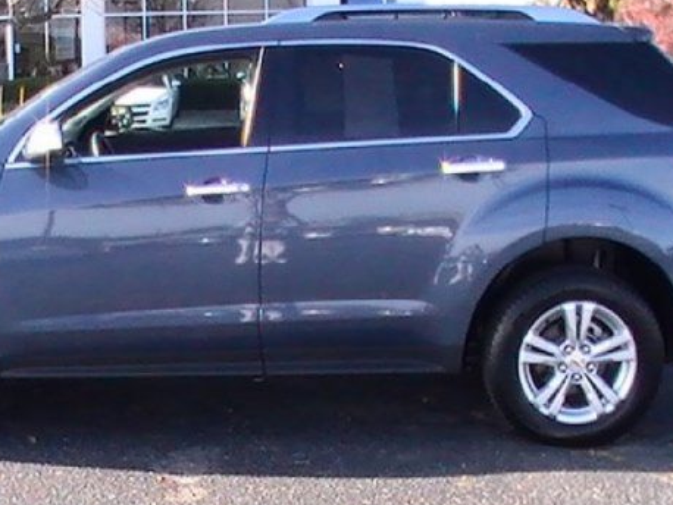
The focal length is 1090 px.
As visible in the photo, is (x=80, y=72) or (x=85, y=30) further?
(x=85, y=30)

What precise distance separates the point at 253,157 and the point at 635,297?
1.77m

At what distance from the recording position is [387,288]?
476 centimetres

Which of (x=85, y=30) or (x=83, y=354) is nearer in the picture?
(x=83, y=354)

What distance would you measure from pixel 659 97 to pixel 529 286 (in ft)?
3.42

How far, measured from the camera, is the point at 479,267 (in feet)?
15.7

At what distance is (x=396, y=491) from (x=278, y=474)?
50 centimetres

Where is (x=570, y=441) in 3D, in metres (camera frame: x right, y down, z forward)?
(1.02, 0.82, 4.91)

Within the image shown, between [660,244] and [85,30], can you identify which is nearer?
[660,244]

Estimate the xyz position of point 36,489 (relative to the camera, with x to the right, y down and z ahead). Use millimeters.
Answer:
(-1218, 963, 4376)

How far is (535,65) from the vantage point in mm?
4949

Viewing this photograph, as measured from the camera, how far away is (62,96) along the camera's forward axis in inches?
189

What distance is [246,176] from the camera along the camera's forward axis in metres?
4.68

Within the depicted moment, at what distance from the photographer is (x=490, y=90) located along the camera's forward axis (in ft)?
16.1

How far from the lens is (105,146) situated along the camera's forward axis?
4.84 m

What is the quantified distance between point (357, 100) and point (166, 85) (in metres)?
0.91

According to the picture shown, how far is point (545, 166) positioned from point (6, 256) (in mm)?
2362

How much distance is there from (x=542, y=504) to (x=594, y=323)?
92cm

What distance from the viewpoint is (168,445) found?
16.1 ft

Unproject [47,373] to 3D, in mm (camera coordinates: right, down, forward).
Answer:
(-1272, 536, 4743)

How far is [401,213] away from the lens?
15.5 feet
